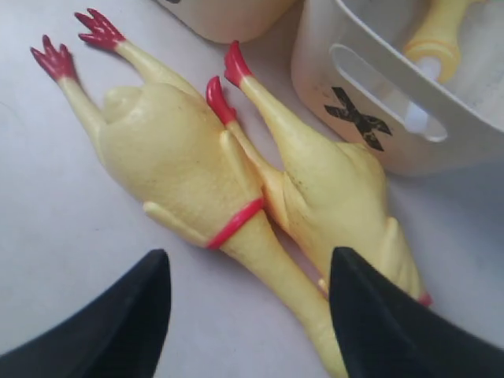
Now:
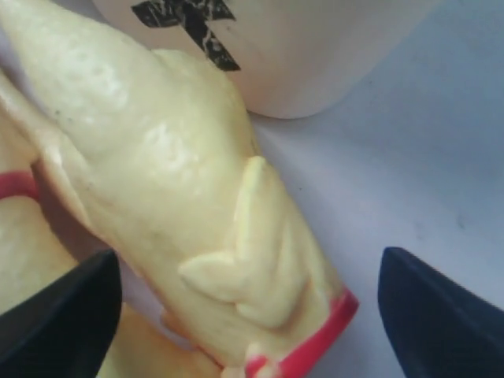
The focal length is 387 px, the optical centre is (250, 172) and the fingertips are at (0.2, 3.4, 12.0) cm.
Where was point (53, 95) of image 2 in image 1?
[299, 174]
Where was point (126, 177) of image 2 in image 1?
[328, 220]
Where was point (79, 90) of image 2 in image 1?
[313, 175]
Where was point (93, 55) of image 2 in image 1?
[322, 159]
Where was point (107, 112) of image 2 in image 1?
[325, 189]
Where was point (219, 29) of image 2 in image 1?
[379, 134]
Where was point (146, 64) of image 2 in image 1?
[346, 165]
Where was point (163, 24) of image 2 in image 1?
[341, 117]
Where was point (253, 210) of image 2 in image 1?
[391, 250]
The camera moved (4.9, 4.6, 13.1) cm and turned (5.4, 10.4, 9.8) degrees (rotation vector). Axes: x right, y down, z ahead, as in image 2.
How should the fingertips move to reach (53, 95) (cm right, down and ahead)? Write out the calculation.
Match in image 1: (299, 174)
Lens distortion: small
Without the rotation = (299, 174) rotated by (-5.4, -10.4, -9.8) degrees = (232, 208)
Disparity in x = 232 - 53 = 179 px
Pixels from centre = 232 - 250 = -18 px
Depth = (focal length * move right - pixels from centre * move ahead) / disparity = (387 * 4.9 - (-18) * 13.1) / 179 = (1896.3 - (-235.8)) / 179 = 2132.1 / 179 = 11.9 cm
Right of the camera = (x - centre x) * depth / focal length = (53 - 250) * 11.9 / 387 = -6.1 cm
Down from the camera = (y - centre y) * depth / focal length = (95 - 172) * 11.9 / 387 = -2.4 cm
From the fingertips = (right, down, depth) - fingertips = (-6.1, -2.4, 11.9) - (0.2, 3.4, 12.0) = (-6.3, -5.8, -0.1) cm
If I closed now, would that point be between the fingertips? no
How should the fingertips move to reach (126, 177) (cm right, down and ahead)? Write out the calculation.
Match in image 1: (328, 220)
Lens distortion: small
Without the rotation = (328, 220) rotated by (-5.4, -10.4, -9.8) degrees = (268, 248)
Disparity in x = 268 - 126 = 142 px
Pixels from centre = 268 - 250 = 18 px
Depth = (focal length * move right - pixels from centre * move ahead) / disparity = (387 * 4.9 - 18 * 13.1) / 142 = (1896.3 - 235.8) / 142 = 1660.5 / 142 = 11.7 cm
Right of the camera = (x - centre x) * depth / focal length = (126 - 250) * 11.7 / 387 = -3.7 cm
Down from the camera = (y - centre y) * depth / focal length = (177 - 172) * 11.7 / 387 = 0.2 cm
From the fingertips = (right, down, depth) - fingertips = (-3.7, 0.2, 11.7) - (0.2, 3.4, 12.0) = (-3.9, -3.2, -0.3) cm
If I closed now, would that point be between the fingertips? no
